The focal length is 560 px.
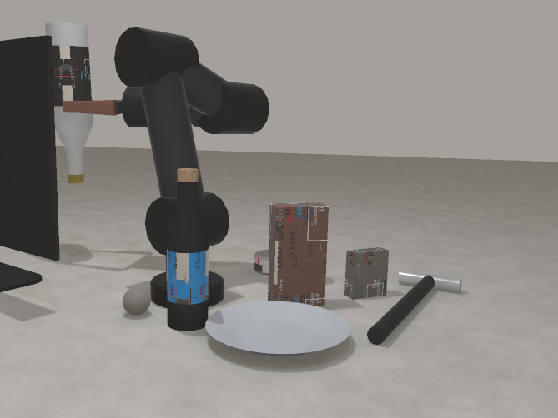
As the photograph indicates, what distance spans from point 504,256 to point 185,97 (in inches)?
33.36

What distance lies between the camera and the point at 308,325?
2.694 ft

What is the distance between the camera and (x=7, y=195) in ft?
2.950

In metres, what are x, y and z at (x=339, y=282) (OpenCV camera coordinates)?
(0.116, 0.141, 1.065)

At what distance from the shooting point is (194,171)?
0.783 meters

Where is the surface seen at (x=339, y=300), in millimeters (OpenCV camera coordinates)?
(103, 157, 960)

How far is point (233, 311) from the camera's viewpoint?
834 mm

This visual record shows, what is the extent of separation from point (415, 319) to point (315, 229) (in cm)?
21.0

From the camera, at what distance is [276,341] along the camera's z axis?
76.0 centimetres

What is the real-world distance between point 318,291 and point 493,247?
684 millimetres

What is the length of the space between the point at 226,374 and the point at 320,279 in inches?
11.56

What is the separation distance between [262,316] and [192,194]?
216mm

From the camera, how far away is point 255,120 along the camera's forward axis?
1015mm

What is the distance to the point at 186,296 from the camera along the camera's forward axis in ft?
2.592

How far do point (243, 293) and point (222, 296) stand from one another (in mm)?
61

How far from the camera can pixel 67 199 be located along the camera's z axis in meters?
2.036

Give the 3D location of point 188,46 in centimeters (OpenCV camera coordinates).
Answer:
(-15.0, -27.2, 92.5)

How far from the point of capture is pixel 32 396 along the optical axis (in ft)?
1.960
